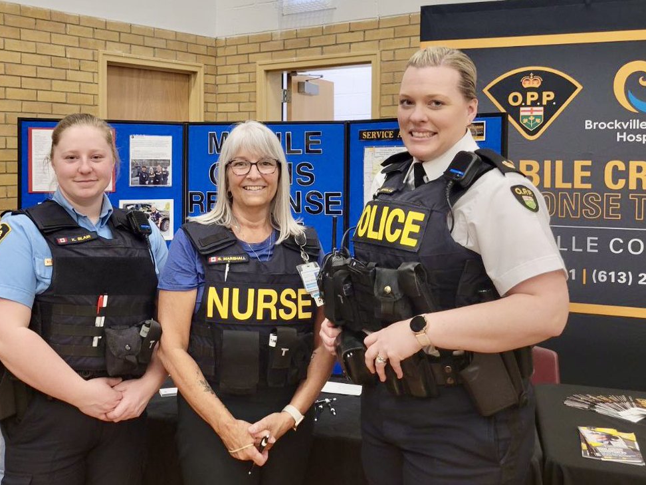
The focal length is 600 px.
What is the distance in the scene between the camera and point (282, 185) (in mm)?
1783

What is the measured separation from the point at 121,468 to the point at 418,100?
127 cm

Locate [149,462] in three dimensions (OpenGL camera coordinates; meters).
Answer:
(-0.60, -0.76, -2.10)

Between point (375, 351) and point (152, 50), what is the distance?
4.78 m

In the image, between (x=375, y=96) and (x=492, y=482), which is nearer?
(x=492, y=482)

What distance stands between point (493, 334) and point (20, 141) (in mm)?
3324

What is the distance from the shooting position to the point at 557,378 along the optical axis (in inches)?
101

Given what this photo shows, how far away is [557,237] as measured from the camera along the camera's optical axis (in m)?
3.69

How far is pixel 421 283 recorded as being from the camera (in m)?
1.25

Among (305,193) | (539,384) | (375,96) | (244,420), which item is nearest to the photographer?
(244,420)

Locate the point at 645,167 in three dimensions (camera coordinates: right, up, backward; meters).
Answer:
(1.92, 0.45, -3.50)

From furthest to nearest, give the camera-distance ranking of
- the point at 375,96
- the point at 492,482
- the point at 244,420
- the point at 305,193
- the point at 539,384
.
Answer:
the point at 375,96, the point at 305,193, the point at 539,384, the point at 244,420, the point at 492,482

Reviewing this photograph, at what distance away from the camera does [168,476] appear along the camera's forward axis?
6.83 ft

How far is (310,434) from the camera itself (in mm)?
1725

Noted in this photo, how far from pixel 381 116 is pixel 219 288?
143 inches

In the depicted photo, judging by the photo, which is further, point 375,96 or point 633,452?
point 375,96

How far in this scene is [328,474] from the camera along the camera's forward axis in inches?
77.0

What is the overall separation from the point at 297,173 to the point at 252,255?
1887 mm

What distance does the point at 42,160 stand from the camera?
12.1ft

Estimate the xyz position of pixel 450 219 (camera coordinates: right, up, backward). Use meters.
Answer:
(0.28, 0.05, -1.29)

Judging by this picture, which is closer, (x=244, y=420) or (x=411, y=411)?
(x=411, y=411)

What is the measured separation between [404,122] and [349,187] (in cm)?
203

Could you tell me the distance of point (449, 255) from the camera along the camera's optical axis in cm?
128
